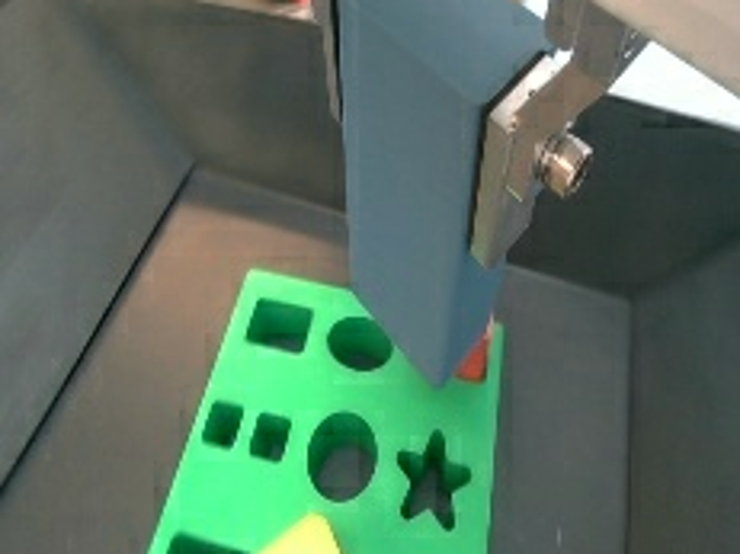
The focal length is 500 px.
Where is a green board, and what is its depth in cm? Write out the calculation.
Location: (305, 408)
Opposite edges: (179, 465), (492, 488)
Span in pixels = √((492 − 179)² + (488 − 465)²) = 314 px
Real span ≈ 23.2 cm
Distance = focal length × real span / span in pixels = 500 × 23.2 / 314 = 36.9 cm
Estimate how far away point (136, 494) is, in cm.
41.1
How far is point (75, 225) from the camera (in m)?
0.483
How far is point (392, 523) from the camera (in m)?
0.351
